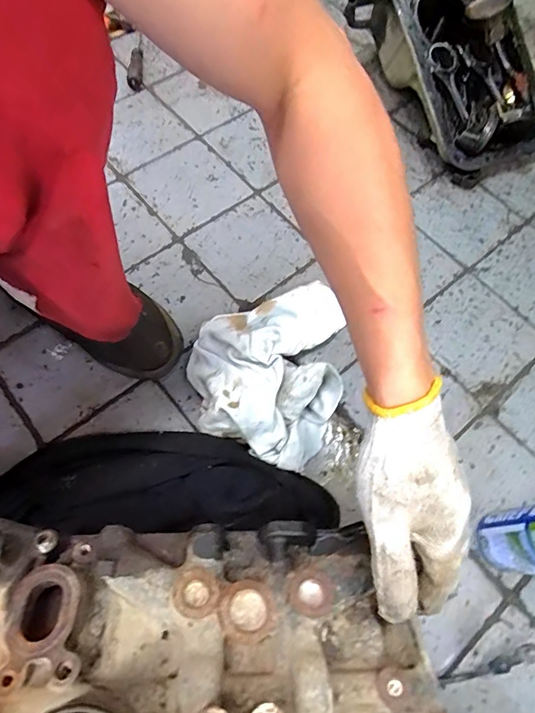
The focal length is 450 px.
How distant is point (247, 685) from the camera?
0.982 feet

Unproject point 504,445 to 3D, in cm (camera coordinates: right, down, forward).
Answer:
(29.8, 11.2, 57.6)

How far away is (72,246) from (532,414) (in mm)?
579

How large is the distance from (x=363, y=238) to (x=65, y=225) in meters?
0.209

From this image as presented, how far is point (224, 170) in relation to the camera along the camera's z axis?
2.428ft

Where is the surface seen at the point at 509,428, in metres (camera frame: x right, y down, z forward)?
(0.310, 0.093, 0.587)

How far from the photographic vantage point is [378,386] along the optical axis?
31.8cm

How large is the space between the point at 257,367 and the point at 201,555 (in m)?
0.232

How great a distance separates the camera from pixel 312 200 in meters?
0.310

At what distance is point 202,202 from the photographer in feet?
2.307

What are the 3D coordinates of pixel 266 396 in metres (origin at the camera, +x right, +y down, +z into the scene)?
(-0.002, 0.045, 0.500)

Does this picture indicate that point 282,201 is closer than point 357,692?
No

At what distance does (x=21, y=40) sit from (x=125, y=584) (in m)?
0.343

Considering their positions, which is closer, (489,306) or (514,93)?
(489,306)

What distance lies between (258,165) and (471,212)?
1.171 feet

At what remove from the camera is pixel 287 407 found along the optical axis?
20.47 inches

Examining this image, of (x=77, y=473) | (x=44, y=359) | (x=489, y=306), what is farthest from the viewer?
(x=489, y=306)

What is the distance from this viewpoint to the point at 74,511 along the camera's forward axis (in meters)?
0.467

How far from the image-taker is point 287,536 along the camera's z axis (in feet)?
1.215

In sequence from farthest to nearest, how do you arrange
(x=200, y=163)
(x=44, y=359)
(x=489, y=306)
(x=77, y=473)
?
(x=200, y=163) > (x=489, y=306) > (x=44, y=359) > (x=77, y=473)

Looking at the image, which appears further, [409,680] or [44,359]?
[44,359]

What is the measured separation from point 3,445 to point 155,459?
190 mm

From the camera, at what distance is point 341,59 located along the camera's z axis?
0.285 meters
